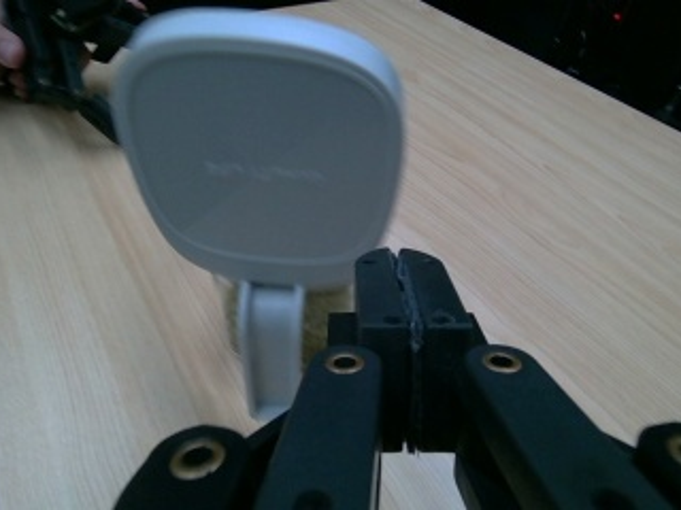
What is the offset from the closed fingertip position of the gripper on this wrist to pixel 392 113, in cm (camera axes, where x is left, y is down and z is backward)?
(-0.1, -4.6, -1.0)

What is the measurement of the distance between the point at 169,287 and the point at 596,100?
0.482 meters

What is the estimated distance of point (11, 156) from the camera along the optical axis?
353mm

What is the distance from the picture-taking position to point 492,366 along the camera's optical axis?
7.0 centimetres

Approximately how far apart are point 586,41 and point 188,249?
78.85 inches

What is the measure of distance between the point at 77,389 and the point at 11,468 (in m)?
0.039

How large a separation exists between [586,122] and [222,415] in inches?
17.48

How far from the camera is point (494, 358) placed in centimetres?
7.2

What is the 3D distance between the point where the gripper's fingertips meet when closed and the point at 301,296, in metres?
0.066

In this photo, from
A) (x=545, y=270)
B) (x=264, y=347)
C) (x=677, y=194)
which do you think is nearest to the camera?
(x=264, y=347)

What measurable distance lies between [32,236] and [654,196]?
47.2cm

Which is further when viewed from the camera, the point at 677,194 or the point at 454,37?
the point at 454,37

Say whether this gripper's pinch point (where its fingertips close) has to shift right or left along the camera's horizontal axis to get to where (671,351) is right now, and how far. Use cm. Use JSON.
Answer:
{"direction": "right", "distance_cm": 18.9}

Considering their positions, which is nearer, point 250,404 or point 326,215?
point 326,215

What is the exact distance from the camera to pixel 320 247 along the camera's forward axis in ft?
0.518

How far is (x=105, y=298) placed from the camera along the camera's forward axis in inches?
10.53

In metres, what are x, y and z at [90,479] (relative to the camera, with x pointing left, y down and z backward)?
(0.108, 0.097, -0.201)

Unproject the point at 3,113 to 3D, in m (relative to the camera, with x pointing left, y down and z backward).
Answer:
(0.279, -0.117, -0.389)

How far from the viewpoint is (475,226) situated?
335mm

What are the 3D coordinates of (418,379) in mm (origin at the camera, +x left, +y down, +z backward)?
(-14, 22, -81)

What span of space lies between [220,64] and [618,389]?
26.1 cm

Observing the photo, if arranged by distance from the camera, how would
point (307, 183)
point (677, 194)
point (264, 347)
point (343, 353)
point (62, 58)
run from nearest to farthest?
point (343, 353)
point (307, 183)
point (264, 347)
point (62, 58)
point (677, 194)

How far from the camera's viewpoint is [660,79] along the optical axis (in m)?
1.730

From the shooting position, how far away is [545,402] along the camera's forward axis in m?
0.061

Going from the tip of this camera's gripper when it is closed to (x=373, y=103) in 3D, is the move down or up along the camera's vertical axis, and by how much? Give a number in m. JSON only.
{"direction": "up", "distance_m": 0.048}

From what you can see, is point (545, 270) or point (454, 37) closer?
point (545, 270)

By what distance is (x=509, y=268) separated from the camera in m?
0.309
